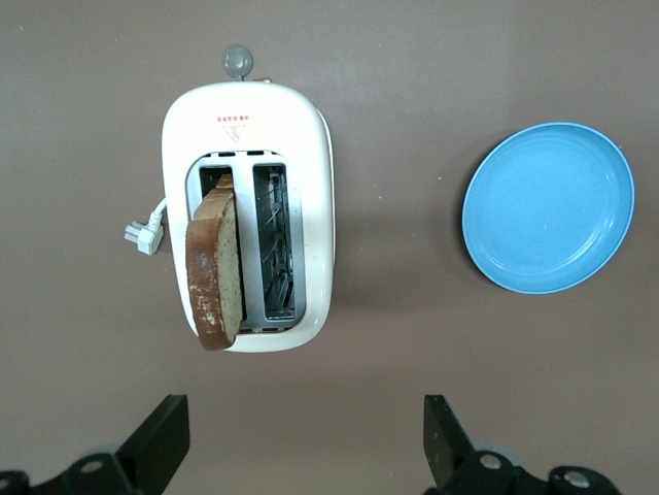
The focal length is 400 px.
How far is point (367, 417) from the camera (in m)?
0.553
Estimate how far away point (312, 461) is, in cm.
57.2
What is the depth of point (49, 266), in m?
0.494
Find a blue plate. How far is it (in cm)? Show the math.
Pixel: (548, 211)
Endpoints: (463, 208), (632, 208)
Apparent span = 632 − 463 = 169 px
Physical span ≈ 19.4 cm
Depth = focal length × physical span ÷ apparent span = 400 × 19.4 ÷ 169 = 45.9 cm
